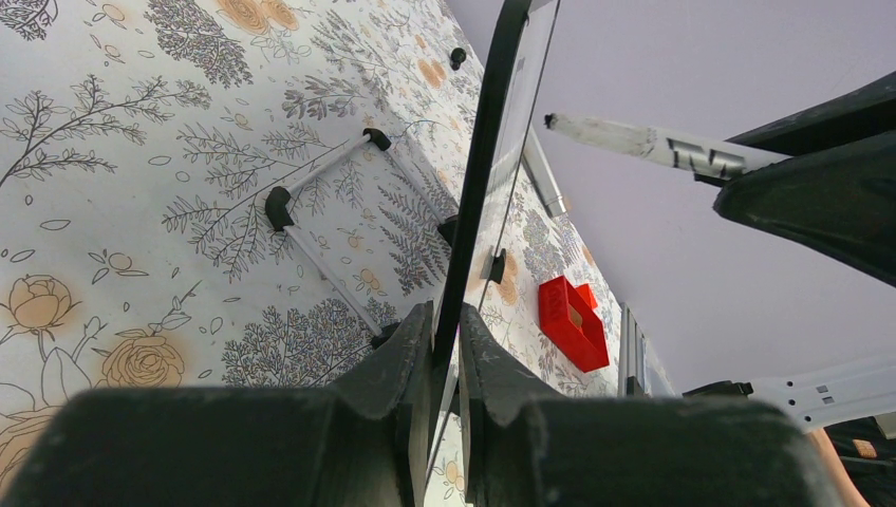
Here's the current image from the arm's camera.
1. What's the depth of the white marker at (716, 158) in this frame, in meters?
0.127 m
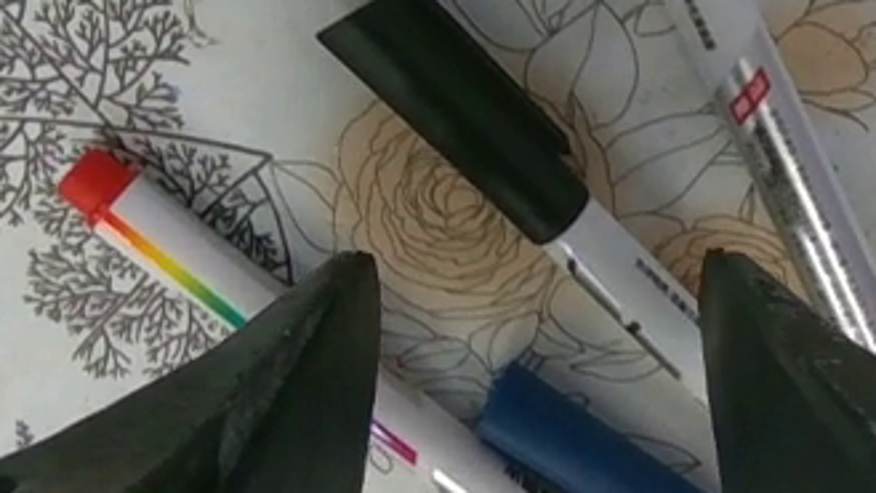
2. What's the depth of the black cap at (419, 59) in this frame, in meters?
0.150 m
